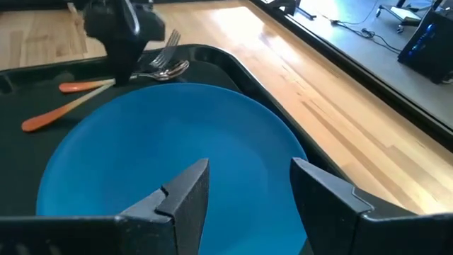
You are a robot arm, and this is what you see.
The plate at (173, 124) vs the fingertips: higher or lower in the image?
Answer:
higher
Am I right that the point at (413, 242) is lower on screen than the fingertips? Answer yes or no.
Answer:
yes
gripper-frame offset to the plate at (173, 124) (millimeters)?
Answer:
left: 80 millimeters, down: 37 millimeters, forward: 166 millimeters
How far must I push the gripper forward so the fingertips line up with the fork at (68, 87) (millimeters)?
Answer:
approximately 205 millimeters
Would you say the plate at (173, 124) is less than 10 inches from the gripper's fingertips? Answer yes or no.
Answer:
yes
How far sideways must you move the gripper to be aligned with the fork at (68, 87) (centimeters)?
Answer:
left: 22.7 centimeters
